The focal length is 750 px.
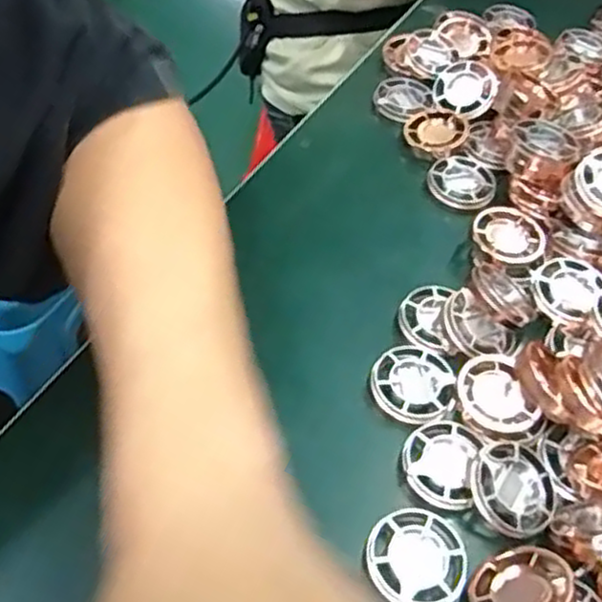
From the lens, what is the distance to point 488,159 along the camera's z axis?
0.456 meters

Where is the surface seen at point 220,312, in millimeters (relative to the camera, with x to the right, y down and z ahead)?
(-31, 4, 281)

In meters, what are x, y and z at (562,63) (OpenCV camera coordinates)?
(0.169, -0.155, 0.483)

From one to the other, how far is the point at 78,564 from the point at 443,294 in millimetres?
213

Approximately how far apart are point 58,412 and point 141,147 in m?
0.123

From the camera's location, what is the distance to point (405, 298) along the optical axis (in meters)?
0.383

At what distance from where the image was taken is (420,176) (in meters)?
0.451

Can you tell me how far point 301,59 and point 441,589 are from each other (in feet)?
2.013

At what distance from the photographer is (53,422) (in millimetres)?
331

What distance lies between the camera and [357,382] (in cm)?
35.6

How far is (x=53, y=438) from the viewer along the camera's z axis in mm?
330

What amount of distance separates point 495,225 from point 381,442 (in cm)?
14.5

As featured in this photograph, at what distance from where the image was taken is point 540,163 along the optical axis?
42.3 cm

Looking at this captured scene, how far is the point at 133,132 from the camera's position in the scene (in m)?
0.313

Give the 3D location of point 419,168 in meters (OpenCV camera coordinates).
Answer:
(0.072, -0.081, 0.456)

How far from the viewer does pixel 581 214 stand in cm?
41.2
